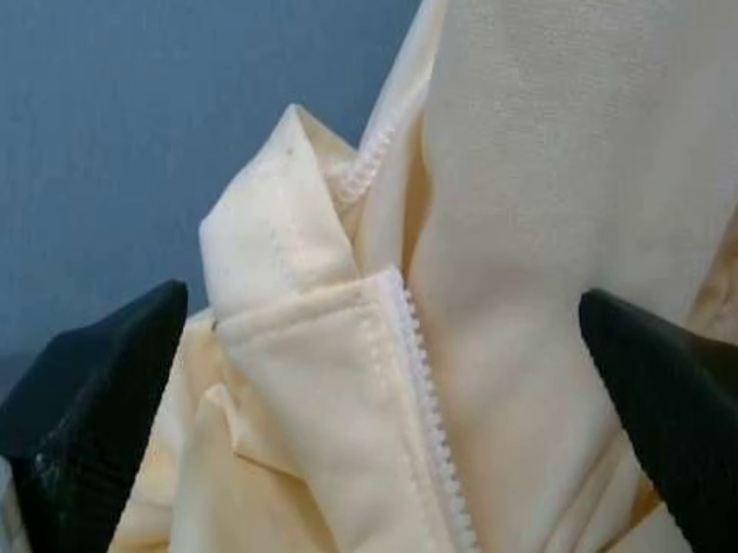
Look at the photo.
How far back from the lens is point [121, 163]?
13.2in
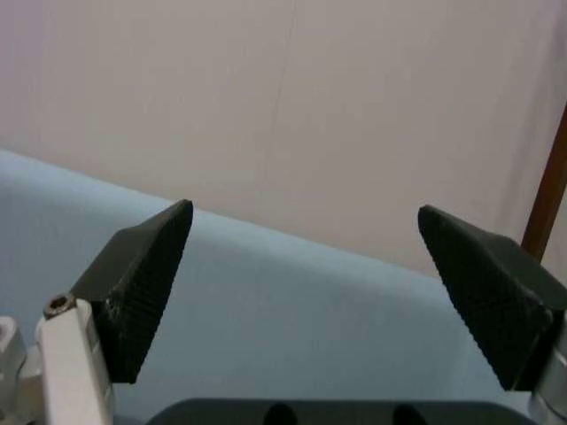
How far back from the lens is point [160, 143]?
28.2in
